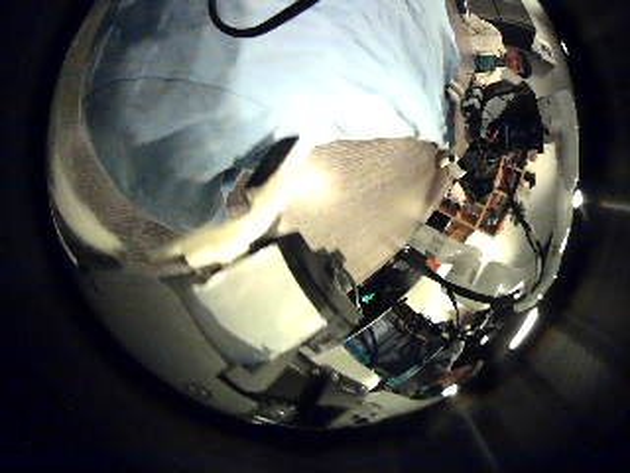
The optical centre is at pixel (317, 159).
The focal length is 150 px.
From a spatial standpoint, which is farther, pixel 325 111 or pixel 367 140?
pixel 367 140

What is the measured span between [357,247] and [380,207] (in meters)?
0.060

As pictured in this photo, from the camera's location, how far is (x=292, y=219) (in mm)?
106

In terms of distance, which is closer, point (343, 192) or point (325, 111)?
point (325, 111)

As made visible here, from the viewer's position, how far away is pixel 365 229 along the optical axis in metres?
0.166

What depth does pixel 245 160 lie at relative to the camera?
75 millimetres

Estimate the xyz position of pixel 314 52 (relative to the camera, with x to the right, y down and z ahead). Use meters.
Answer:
(-0.002, -0.063, 0.076)

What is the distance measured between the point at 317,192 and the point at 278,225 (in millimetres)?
38

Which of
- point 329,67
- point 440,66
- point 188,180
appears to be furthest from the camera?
point 440,66

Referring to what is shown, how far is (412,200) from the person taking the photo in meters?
0.222

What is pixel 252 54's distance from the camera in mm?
61

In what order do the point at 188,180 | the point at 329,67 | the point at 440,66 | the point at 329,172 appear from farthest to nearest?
the point at 440,66, the point at 329,172, the point at 329,67, the point at 188,180

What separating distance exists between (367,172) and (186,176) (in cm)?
13.6

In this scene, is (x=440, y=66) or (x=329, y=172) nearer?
(x=329, y=172)

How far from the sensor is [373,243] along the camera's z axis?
0.628 feet

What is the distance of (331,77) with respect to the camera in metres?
0.085

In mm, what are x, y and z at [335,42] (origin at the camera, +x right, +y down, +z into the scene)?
(12, -76, 81)

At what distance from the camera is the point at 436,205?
1.178 ft

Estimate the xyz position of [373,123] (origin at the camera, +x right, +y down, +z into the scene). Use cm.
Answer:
(4.2, -2.8, 10.8)

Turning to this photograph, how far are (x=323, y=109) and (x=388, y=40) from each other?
10.1 cm

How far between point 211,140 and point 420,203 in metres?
0.338

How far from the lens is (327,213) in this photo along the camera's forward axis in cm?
12.4

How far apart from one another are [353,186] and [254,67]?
0.115 meters
